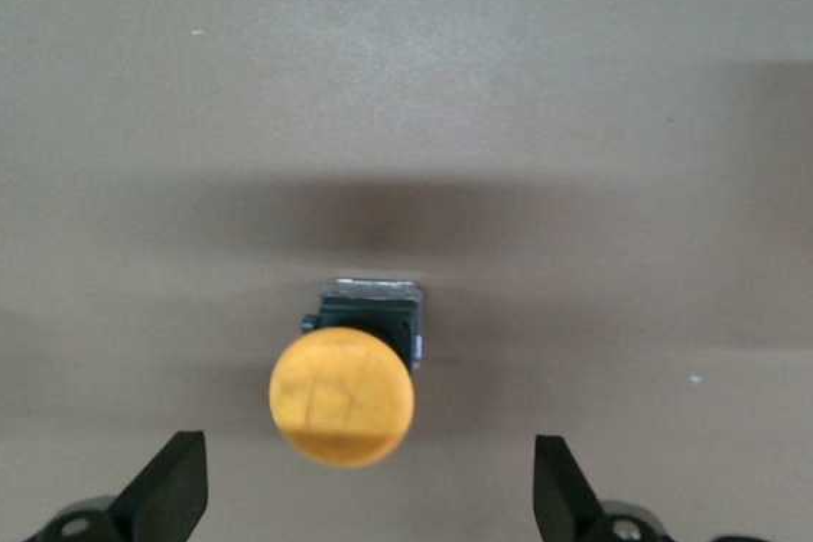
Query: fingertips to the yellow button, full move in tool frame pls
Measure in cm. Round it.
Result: left by 1cm; up by 2cm; back by 2cm
